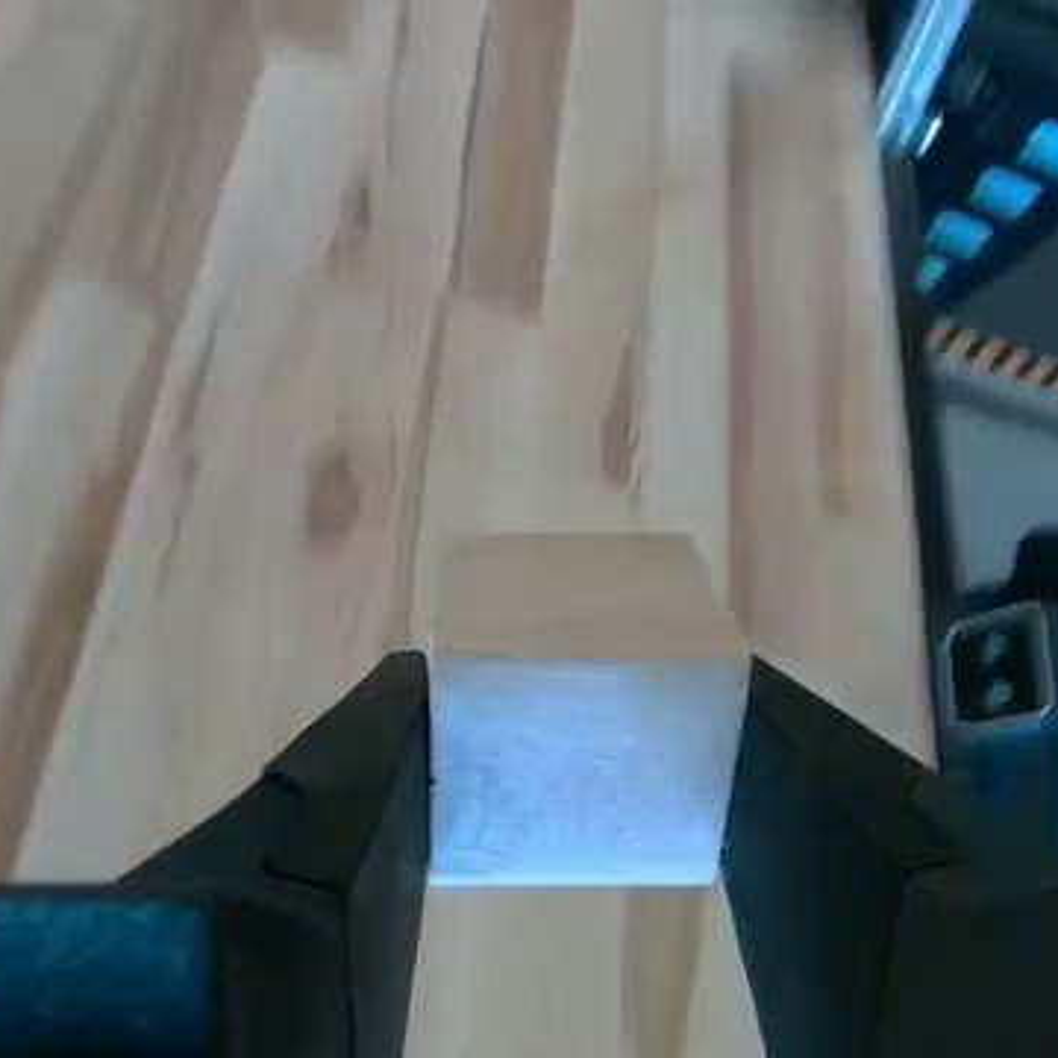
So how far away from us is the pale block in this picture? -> 9.2 cm.
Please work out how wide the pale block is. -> 3.0 cm.
